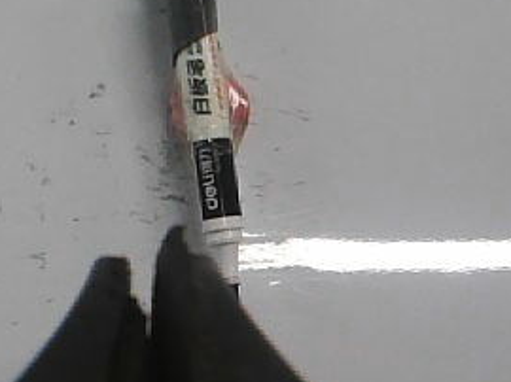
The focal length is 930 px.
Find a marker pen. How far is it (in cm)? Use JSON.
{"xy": [209, 104], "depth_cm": 32.6}
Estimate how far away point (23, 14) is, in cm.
35.9
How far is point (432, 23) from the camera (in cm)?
35.8
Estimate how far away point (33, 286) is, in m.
0.339
